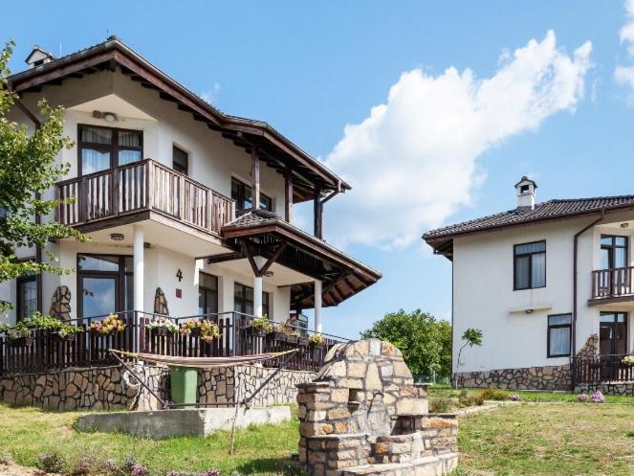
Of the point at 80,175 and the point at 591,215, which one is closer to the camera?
the point at 80,175

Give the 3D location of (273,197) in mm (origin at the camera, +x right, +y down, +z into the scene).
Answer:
(-1329, -1241, 23720)

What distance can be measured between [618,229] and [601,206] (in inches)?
74.9

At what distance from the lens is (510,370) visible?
89.6 feet

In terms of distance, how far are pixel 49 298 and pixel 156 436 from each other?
6760 millimetres

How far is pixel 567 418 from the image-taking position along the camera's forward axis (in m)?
15.5

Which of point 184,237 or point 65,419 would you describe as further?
point 184,237

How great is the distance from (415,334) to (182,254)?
1025 inches

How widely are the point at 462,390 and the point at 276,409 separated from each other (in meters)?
10.6

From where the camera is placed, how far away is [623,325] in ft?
88.8

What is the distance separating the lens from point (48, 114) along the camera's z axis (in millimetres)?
15965

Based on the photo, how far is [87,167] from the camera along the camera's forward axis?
1785cm

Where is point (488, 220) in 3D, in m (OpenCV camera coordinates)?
(6.52, -0.66, 29.21)

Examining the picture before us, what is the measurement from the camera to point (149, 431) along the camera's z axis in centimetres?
1201

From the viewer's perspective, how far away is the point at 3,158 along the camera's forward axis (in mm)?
14474

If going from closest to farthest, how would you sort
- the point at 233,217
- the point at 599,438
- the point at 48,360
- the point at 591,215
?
the point at 599,438, the point at 48,360, the point at 233,217, the point at 591,215

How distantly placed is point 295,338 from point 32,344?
19.5 feet

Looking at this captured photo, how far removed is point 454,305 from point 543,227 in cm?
460

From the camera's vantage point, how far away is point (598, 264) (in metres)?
26.3

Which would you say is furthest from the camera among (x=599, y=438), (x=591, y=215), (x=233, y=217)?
(x=591, y=215)

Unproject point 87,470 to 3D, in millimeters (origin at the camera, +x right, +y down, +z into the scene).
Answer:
(-2925, 2961, 9818)

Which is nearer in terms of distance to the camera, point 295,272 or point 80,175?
point 80,175

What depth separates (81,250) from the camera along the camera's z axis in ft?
57.2
